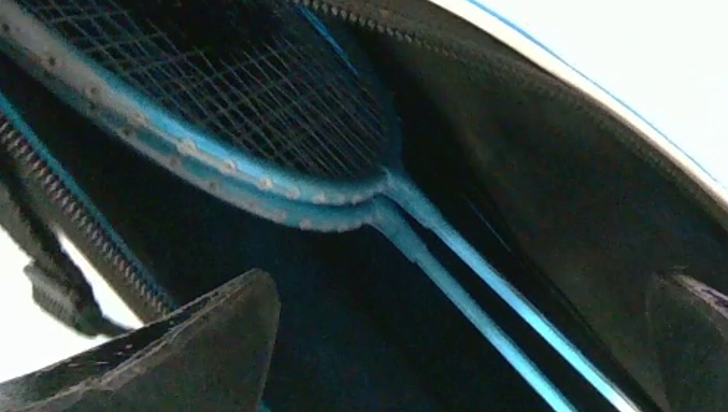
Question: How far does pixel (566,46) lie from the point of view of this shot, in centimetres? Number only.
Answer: 36.0

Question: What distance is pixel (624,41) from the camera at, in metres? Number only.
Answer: 0.367

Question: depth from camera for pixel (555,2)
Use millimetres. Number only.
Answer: 364

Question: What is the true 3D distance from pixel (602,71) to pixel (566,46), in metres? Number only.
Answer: 0.026

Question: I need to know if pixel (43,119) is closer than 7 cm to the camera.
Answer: no

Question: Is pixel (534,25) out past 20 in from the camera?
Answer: no

